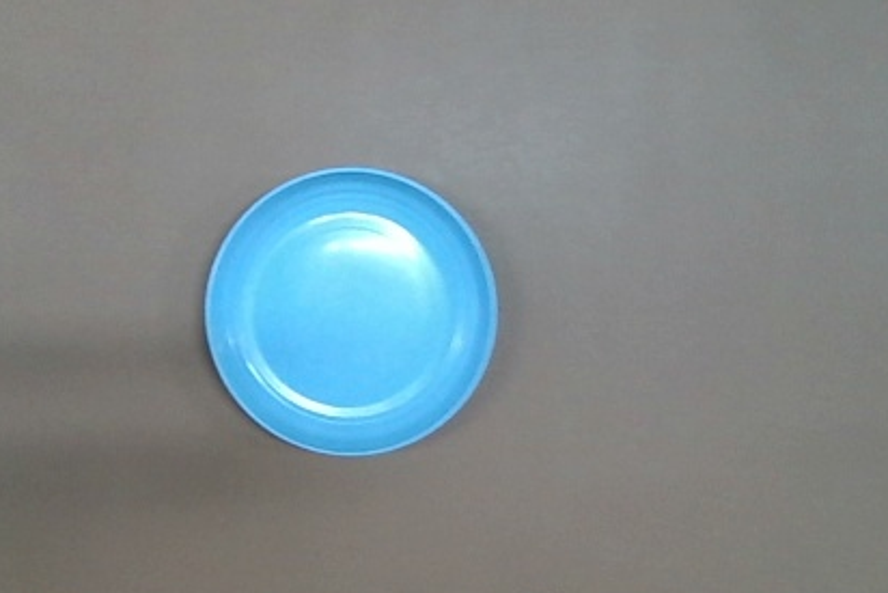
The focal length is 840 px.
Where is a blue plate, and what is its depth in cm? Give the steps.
Position in the image: (354, 313)
Opposite edges: (205, 312), (496, 312)
Size in the image = 496 - 205 = 291 px
Physical size: about 19.8 cm
Depth = focal length * physical size / size in the image = 840 * 19.8 / 291 = 57.2 cm
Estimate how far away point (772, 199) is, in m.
0.581
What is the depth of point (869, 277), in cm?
58.6
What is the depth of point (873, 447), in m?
0.596
